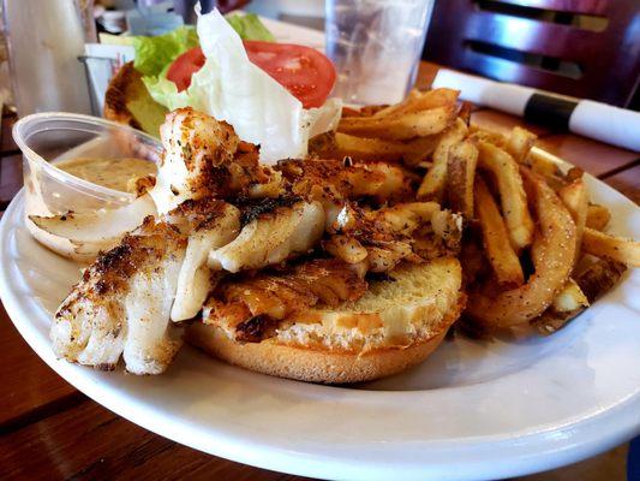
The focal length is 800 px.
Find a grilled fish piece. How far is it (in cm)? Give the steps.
Pixel: (280, 296)
Edges: (203, 318), (363, 273)
Size in the image = sqrt((363 - 203)^2 + (318 - 273)^2) = 166 px
Physical size: about 5.5 cm
Depth = focal length * physical size / size in the image = 800 * 5.5 / 166 = 26.5 cm
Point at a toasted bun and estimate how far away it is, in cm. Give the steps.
Pixel: (352, 340)
Edges: (203, 350), (462, 302)
Size in the image = sqrt((462 - 203)^2 + (350 - 302)^2) = 263 px
Physical size: about 9.2 cm
Depth = focal length * physical size / size in the image = 800 * 9.2 / 263 = 28.0 cm
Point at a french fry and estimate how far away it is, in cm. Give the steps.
Pixel: (544, 266)
Edges: (504, 326), (563, 205)
Size in the image = sqrt((563 - 504)^2 + (326 - 205)^2) = 135 px
Physical size: about 5.5 cm
Depth = focal length * physical size / size in the image = 800 * 5.5 / 135 = 32.6 cm
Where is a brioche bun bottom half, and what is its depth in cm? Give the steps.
Pixel: (318, 357)
Edges: (191, 343), (438, 345)
Size in the image = sqrt((438 - 191)^2 + (345 - 343)^2) = 247 px
Physical size: about 8.6 cm
Depth = focal length * physical size / size in the image = 800 * 8.6 / 247 = 27.9 cm
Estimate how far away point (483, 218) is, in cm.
34.9
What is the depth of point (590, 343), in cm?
30.1
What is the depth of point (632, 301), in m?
0.322
